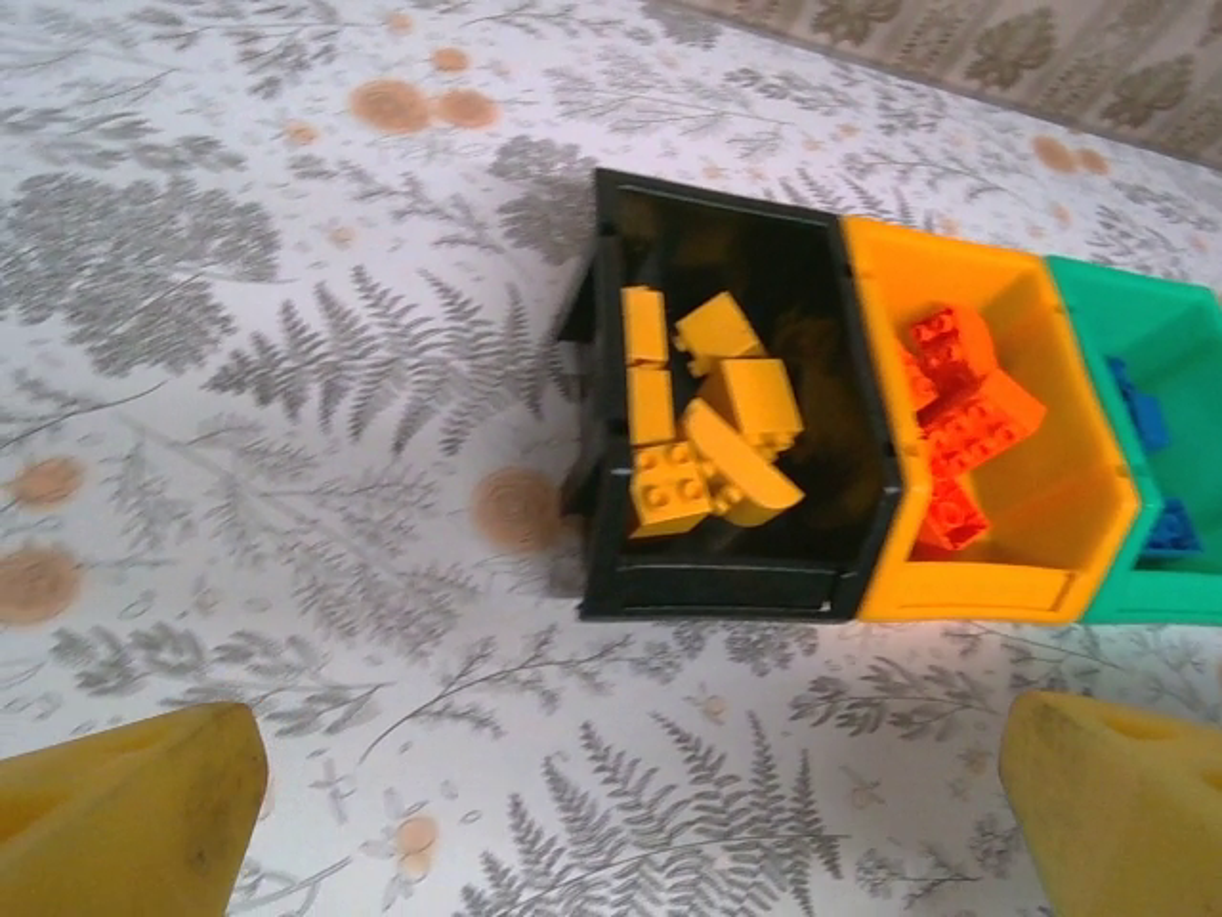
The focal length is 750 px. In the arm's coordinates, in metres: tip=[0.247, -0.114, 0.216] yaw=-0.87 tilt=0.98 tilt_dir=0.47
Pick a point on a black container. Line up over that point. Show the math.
Black container: at (716, 583)
Going straight down, the gripper lands at: (451, 810)
Gap right in the picture ≈ 0.089 m
Gap up in the picture ≈ 0.079 m
Picture right, in the arm's axes = (cos(yaw), sin(yaw)) = (cos(-0.87), sin(-0.87)) = (0.645, -0.764)
Picture up, in the arm's axes = (-sin(yaw), cos(yaw)) = (0.764, 0.645)
Move = gap right × picture right + gap up × picture up = 0.089 × (0.645, -0.764) + 0.079 × (0.764, 0.645) = (0.118, -0.017) m
New position = tip + move = (0.247, -0.114) + (0.118, -0.017) = (0.365, -0.131) m
Distance to move = √(0.118² + (-0.017)²) = 0.119 m
Lined up before moving (within 0.02 m)? 0.119 ≥ 0.02, so no
